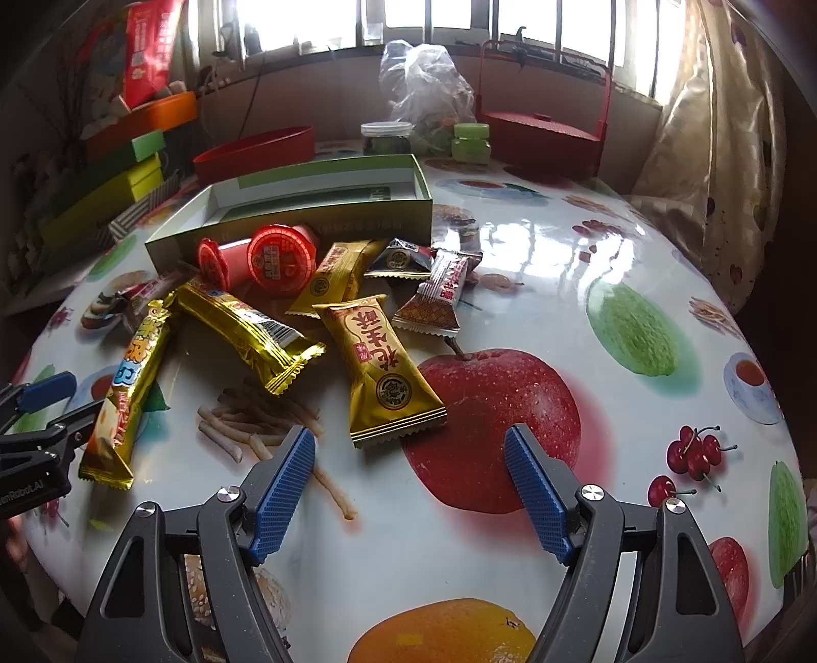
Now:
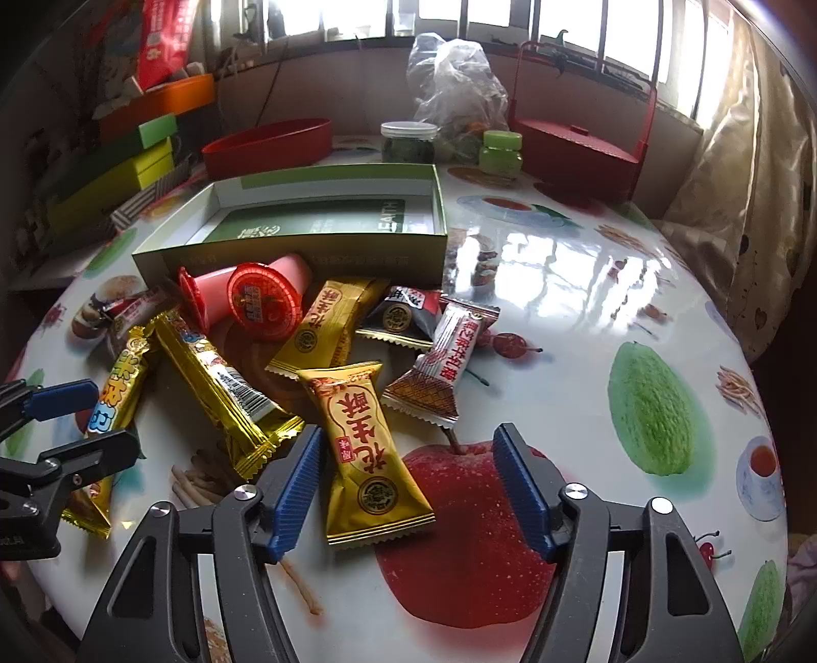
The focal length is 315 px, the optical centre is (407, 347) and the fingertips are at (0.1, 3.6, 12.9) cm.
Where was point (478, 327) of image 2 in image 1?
[466, 263]
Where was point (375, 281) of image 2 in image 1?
[375, 240]
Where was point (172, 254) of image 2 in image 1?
[186, 237]
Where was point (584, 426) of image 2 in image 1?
[570, 337]
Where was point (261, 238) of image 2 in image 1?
[271, 214]
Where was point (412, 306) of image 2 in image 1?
[410, 250]
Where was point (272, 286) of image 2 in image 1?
[290, 243]
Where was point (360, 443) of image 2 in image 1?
[374, 347]
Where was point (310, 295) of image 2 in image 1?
[318, 256]
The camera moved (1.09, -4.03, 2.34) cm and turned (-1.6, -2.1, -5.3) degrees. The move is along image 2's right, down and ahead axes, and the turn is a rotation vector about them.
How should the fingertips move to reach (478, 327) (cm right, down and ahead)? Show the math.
Match in image 1: (466, 263)
Lens distortion: small
Corrected for the turn = (466, 263) rotated by (1.6, 2.1, 5.3) degrees = (487, 259)
Disparity in y = 259 - 327 = -68 px
Pixels from centre = 259 - 347 = -88 px
Depth = (focal length * move down - pixels from centre * move ahead) / disparity = (315 * (-4.03) - (-88) * 2.34) / (-68) = (-1269.45 - (-205.92)) / (-68) = -1063.53 / (-68) = 15.6 cm
Right of the camera = (x - centre x) * depth / focal length = (478 - 407) * 15.6 / 315 = 3.5 cm
Down from the camera = (y - centre y) * depth / focal length = (327 - 347) * 15.6 / 315 = -1.0 cm
Offset = (right, down, depth) - fingertips = (3.5, -1.0, 15.6) - (0.1, 3.6, 12.9) = (3.4, -4.6, 2.7) cm
Between the fingers? no
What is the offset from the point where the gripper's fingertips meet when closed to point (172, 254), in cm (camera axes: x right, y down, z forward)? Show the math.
Match in image 1: (186, 237)
Lens distortion: too large to triangulate
Depth by eye ~ 17.4 cm
Right of the camera ~ -17.0 cm
Down from the camera ~ -6.7 cm
Offset = (right, down, depth) - fingertips = (-17.0, -6.7, 17.4) - (0.1, 3.6, 12.9) = (-17.1, -10.3, 4.5) cm
Between the fingers? no
